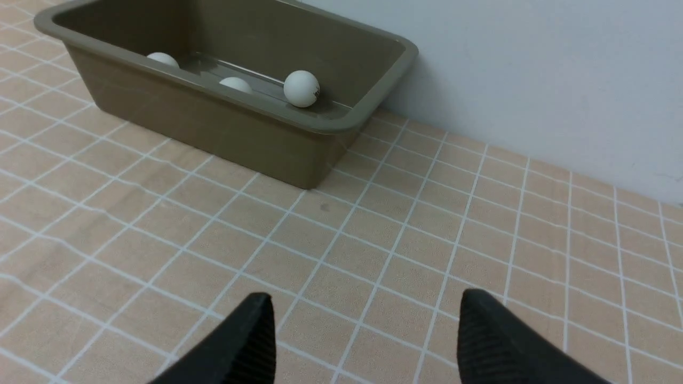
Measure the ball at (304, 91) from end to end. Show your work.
Physical size ≈ 4.0 cm
Endpoints: (288, 75), (314, 101)
Size in the image = √((314 - 288)² + (101 - 75)²) = 37 px
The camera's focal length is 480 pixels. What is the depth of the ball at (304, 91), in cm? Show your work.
Distance from the camera = focal length · physical size / size in the image = 480 · 4.0 / 37 = 51.9 cm
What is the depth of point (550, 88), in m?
0.511
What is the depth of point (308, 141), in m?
0.385
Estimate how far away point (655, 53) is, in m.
0.460
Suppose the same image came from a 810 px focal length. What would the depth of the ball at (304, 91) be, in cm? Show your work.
Distance from the camera = focal length · physical size / size in the image = 810 · 4.0 / 37 = 87.6 cm
